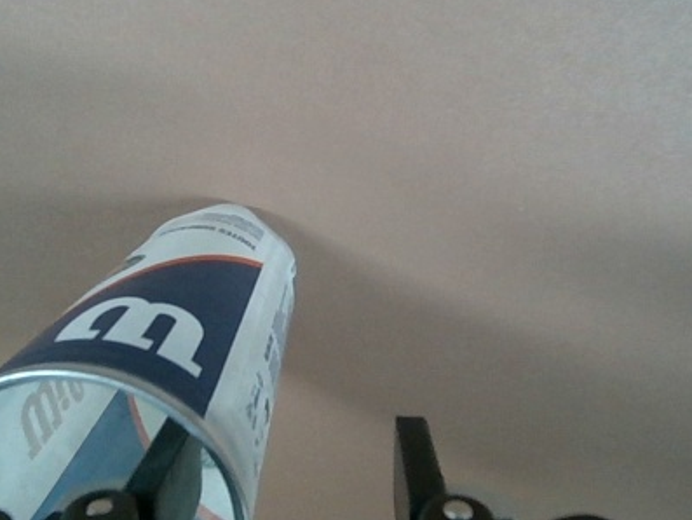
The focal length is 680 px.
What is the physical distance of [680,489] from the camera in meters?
0.381

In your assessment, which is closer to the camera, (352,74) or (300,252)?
(352,74)

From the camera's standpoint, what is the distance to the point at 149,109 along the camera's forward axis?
32.2 cm

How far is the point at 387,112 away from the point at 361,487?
0.670 feet

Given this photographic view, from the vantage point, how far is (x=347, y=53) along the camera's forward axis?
0.316 meters

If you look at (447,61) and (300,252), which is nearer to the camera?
(447,61)

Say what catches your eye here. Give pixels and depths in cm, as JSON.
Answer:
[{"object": "can", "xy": [180, 342], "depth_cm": 17.6}]

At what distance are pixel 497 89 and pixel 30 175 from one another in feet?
0.764

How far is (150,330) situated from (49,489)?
0.183 ft

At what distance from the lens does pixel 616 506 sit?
0.383m

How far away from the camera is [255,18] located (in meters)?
0.310

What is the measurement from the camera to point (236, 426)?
166 millimetres

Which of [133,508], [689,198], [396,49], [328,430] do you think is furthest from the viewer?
[328,430]

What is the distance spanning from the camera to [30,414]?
18.8 centimetres

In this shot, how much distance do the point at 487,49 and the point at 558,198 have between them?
81 mm

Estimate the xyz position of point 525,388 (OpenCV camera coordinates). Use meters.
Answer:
(0.095, 0.068, 0.364)

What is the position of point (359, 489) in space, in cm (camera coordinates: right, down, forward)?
(0.7, 12.6, 38.0)

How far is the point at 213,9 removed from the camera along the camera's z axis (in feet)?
1.013
